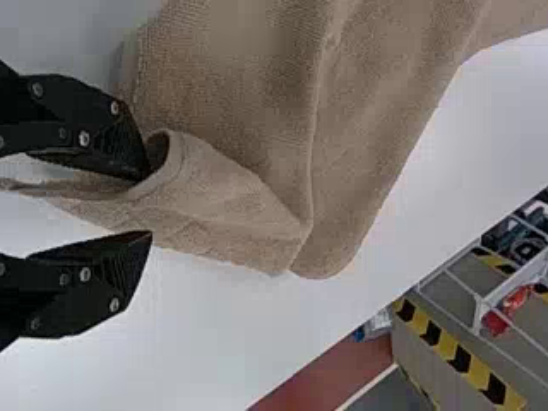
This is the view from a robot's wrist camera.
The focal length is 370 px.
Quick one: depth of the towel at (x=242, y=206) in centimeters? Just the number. 25
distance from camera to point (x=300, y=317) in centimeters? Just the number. 43
